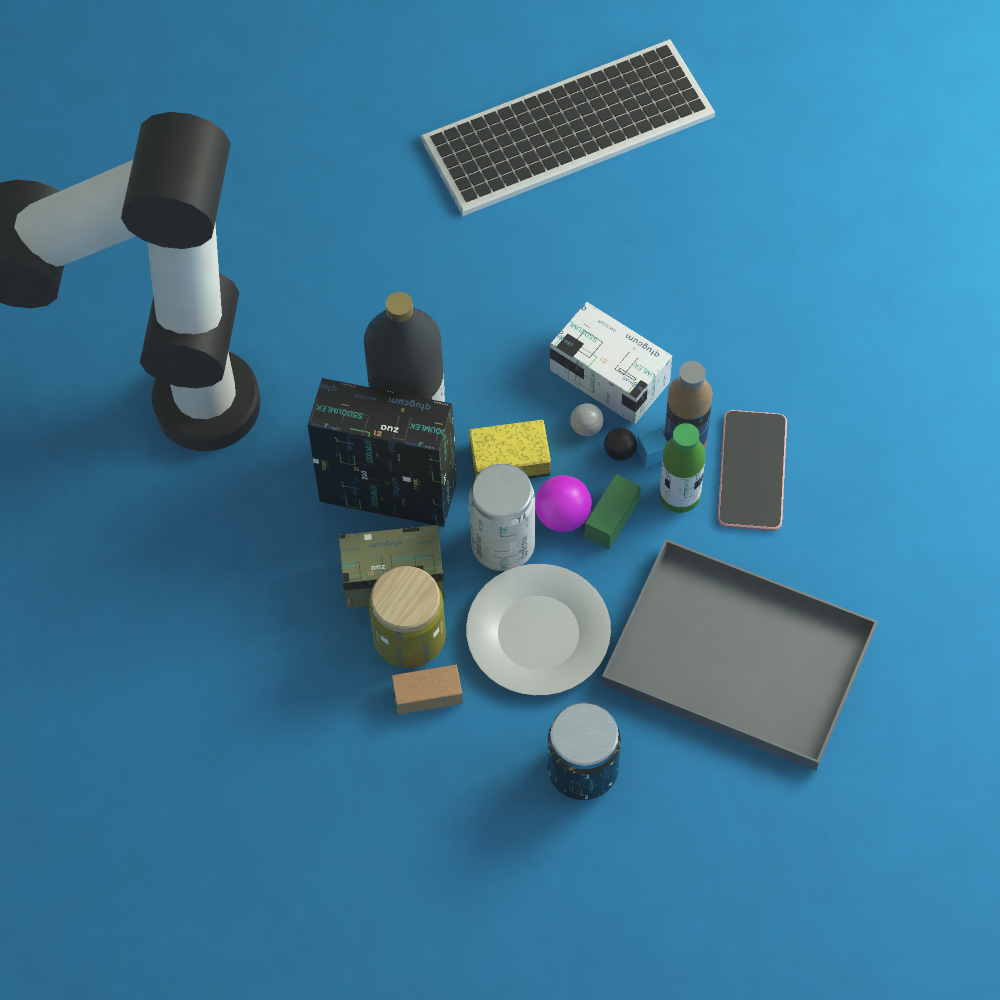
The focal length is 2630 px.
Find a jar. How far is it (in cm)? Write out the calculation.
Position in the image: (583, 751)
Endpoints: (547, 751), (619, 751)
Apparent span = 619 - 547 = 72 px
True span ≈ 8.0 cm
Distance from the camera = focal length × true span / apparent span = 2630 × 8.0 / 72 = 292.2 cm
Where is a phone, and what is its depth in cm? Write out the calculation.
Position in the image: (752, 470)
Endpoints: (721, 468), (784, 472)
Apparent span = √((784 - 721)² + (472 - 468)²) = 63 px
True span ≈ 7.5 cm
Distance from the camera = focal length × true span / apparent span = 2630 × 7.5 / 63 = 313.1 cm
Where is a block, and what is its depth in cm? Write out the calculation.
Position in the image: (612, 511)
Endpoints: (594, 541), (630, 481)
Apparent span = √((630 - 594)² + (541 - 481)²) = 70 px
True span ≈ 8.3 cm
Distance from the camera = focal length × true span / apparent span = 2630 × 8.3 / 70 = 311.8 cm
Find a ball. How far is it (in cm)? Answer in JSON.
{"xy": [620, 444], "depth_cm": 313.5}
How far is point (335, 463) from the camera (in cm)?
304.6
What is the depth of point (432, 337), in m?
2.961
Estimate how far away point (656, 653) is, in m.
3.046
